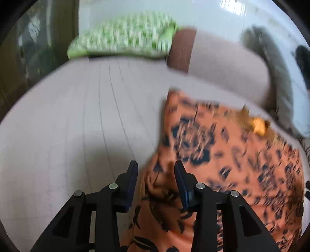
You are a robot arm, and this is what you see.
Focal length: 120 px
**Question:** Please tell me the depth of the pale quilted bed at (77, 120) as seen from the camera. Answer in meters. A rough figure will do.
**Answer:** 0.18 meters

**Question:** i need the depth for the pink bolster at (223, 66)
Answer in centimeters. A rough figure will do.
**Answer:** 35 centimeters

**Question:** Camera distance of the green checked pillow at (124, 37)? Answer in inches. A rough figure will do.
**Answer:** 14 inches

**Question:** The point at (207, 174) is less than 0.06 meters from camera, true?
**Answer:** nope

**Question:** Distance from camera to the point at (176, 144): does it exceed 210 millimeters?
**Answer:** nope

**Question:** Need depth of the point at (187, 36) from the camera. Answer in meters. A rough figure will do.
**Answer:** 0.35 meters

